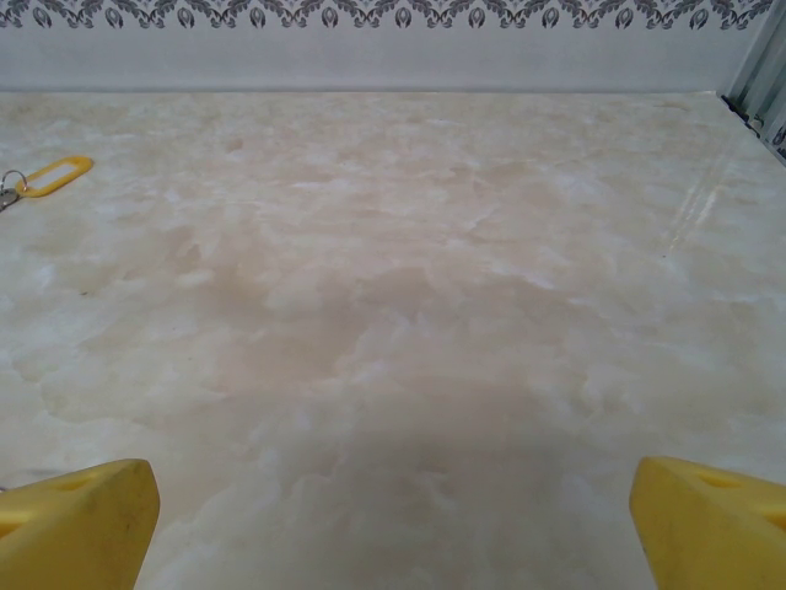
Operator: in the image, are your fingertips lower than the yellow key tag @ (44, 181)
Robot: Yes
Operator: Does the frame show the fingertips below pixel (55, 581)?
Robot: No
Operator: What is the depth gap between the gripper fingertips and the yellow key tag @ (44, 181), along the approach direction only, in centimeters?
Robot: Approx. 23.7 centimeters
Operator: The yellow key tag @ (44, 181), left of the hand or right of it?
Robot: Left
